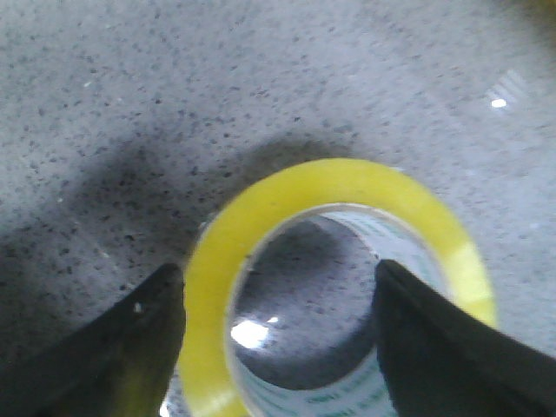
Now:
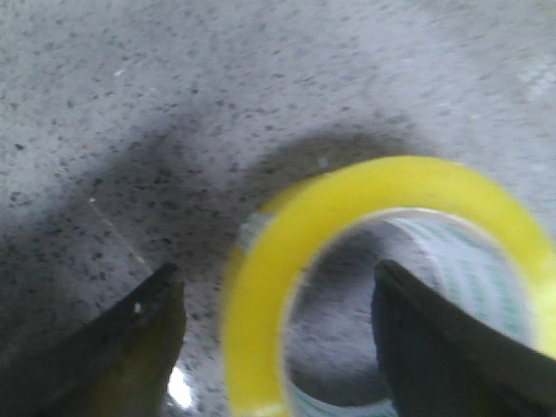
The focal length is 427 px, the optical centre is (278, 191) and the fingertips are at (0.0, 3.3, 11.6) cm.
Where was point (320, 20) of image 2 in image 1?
[273, 40]
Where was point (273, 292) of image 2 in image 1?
[221, 275]
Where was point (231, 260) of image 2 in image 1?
[188, 254]
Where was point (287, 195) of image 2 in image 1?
[238, 193]
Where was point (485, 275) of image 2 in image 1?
[413, 265]
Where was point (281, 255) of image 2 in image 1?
[229, 244]
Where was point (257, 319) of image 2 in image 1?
[207, 299]
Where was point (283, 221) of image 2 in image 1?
[231, 214]
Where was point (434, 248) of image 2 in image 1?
[374, 243]
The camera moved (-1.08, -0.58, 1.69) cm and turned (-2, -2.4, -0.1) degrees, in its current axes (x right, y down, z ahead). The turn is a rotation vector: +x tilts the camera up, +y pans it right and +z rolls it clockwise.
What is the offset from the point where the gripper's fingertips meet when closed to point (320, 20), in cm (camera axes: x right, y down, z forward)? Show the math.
Same point in image 1: (273, 40)
Lens distortion: small
Without the rotation = (273, 40) rotated by (2, 2.4, 0.1) degrees = (291, 23)
Disparity in x = 291 - 320 = -29 px
Pixels from centre = 291 - 278 = 13 px
Depth = (focal length · move right - pixels from centre · move ahead) / disparity = (427 · (-1.08) - 13 · 1.69) / (-29) = (-461.16 - 21.97) / (-29) = -483.13 / (-29) = 16.7 cm
Right of the camera = (x - centre x) · depth / focal length = (320 - 278) · 16.7 / 427 = 1.6 cm
Down from the camera = (y - centre y) · depth / focal length = (20 - 191) · 16.7 / 427 = -6.7 cm
Offset = (right, down, depth) - fingertips = (1.6, -6.7, 16.7) - (0.0, 3.3, 11.6) = (1.6, -10.0, 5.1) cm
If I closed now, would that point be between the fingertips? no
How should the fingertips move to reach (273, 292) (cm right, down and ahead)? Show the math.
Same point in image 1: (221, 275)
Lens distortion: small
Without the rotation = (221, 275) rotated by (2, 2.4, 0.1) degrees = (239, 259)
Disparity in x = 239 - 273 = -34 px
Pixels from centre = 239 - 278 = -39 px
Depth = (focal length · move right - pixels from centre · move ahead) / disparity = (427 · (-1.08) - (-39) · 1.69) / (-34) = (-461.16 - (-65.91)) / (-34) = -395.25 / (-34) = 11.6 cm
Right of the camera = (x - centre x) · depth / focal length = (273 - 278) · 11.6 / 427 = -0.1 cm
Down from the camera = (y - centre y) · depth / focal length = (292 - 191) · 11.6 / 427 = 2.7 cm
Offset = (right, down, depth) - fingertips = (-0.1, 2.7, 11.6) - (0.0, 3.3, 11.6) = (-0.1, -0.6, 0.0) cm
If I closed now, would that point be between the fingertips? yes
